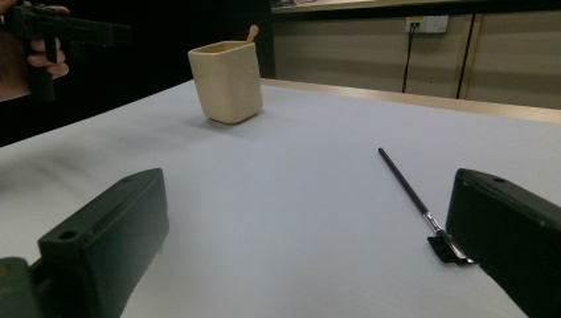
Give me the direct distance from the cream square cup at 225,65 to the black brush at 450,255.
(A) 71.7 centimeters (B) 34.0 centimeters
B

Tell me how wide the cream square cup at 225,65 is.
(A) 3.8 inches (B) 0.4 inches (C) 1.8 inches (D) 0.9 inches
A

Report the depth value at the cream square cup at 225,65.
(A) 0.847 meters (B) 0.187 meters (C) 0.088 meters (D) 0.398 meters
D

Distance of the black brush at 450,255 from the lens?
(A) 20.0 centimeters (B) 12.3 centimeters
A

